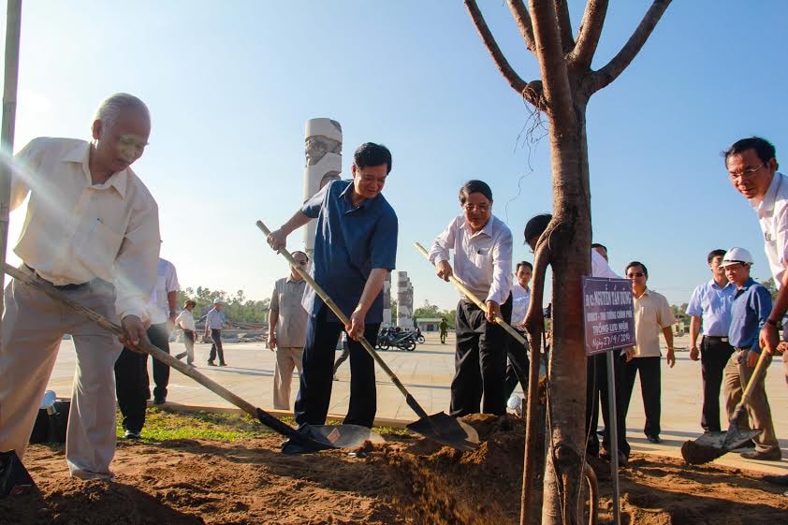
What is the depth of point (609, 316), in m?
1.912
